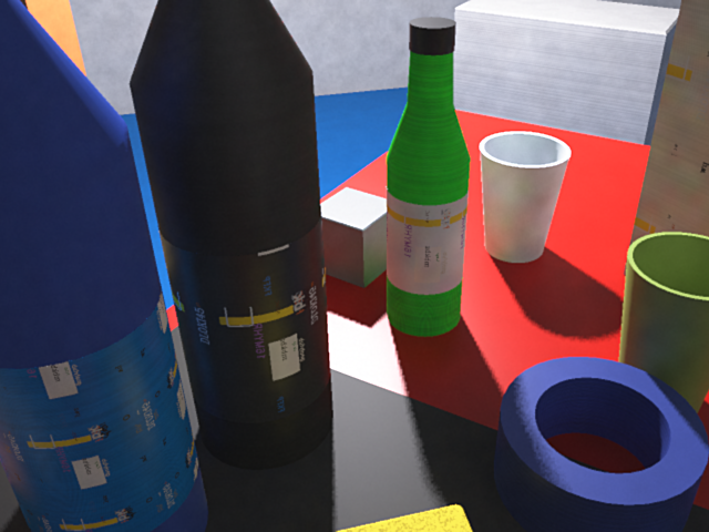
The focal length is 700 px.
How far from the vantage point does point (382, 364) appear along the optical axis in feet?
1.700

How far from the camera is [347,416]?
47.3cm

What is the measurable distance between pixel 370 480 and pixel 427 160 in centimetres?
21.0

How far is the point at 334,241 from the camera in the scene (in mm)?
596

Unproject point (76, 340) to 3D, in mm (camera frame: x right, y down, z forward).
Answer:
(-110, 30, 285)

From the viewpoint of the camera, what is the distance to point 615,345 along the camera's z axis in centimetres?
52.7

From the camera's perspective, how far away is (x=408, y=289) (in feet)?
1.722

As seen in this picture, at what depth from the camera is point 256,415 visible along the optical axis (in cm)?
41.1

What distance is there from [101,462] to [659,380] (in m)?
0.318

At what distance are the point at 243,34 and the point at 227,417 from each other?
0.218m

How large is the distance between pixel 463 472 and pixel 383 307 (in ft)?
0.597

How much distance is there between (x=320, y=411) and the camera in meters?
0.440

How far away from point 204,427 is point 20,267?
205 millimetres

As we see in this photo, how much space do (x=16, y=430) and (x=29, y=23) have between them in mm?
166

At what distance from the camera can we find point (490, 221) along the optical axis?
62.1 centimetres

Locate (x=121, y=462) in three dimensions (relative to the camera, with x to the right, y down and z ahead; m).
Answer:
(-0.106, 0.089, 0.325)

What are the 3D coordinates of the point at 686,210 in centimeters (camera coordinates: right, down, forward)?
(25.8, -4.4, 52.9)

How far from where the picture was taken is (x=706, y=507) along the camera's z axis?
1.311 feet
